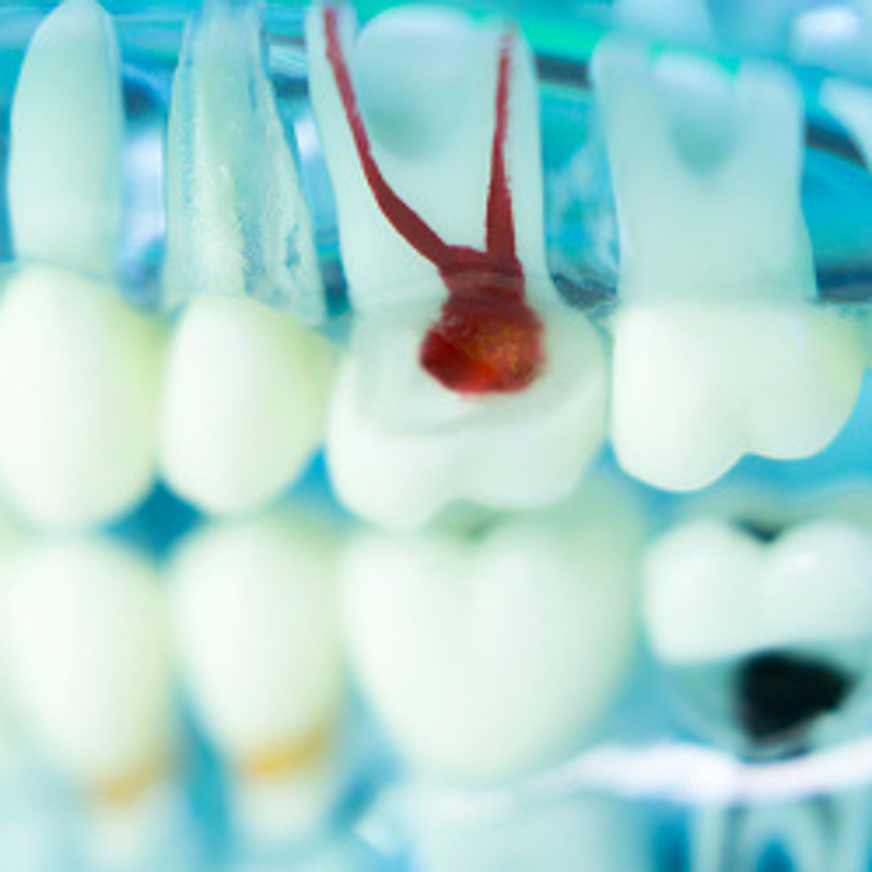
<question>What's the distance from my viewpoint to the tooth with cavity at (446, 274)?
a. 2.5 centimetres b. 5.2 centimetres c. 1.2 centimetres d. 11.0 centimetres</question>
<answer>d</answer>
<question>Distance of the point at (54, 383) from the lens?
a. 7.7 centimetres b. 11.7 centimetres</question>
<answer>b</answer>
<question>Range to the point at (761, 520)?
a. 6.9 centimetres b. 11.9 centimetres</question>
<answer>b</answer>
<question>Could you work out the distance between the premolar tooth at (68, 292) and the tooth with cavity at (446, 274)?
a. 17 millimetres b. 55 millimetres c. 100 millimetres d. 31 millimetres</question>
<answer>a</answer>
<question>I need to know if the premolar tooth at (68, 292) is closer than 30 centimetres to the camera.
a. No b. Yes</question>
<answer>b</answer>
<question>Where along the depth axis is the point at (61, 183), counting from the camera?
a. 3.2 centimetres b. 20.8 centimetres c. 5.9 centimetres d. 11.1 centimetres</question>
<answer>d</answer>
